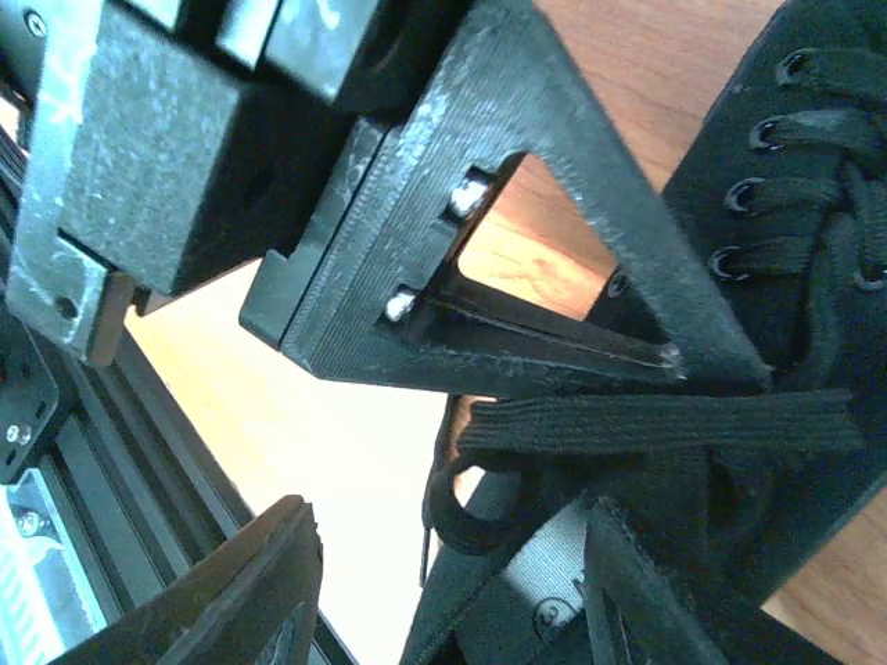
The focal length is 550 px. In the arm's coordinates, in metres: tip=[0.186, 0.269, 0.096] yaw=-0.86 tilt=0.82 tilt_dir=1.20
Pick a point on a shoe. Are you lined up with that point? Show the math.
Shoe: pixel (746, 481)
Going straight down, the gripper lands at: (459, 522)
Gap right in the picture ≈ 0.048 m
Gap up in the picture ≈ 0.008 m
Picture right, in the arm's axes = (cos(yaw), sin(yaw)) = (cos(-0.86), sin(-0.86)) = (0.652, -0.758)
Picture up, in the arm's axes = (-sin(yaw), cos(yaw)) = (0.758, 0.652)
Move = gap right * picture right + gap up * picture up = 0.048 * (0.652, -0.758) + 0.008 * (0.758, 0.652) = (0.037, -0.031) m
Goal = tip + move = (0.186, 0.269) + (0.037, -0.031) = (0.223, 0.238) m
Length of the move = sqrt(0.037^2 + (-0.031)^2) = 0.048 m
Lined up (within 0.02 m)? 0.048 >= 0.02, so no
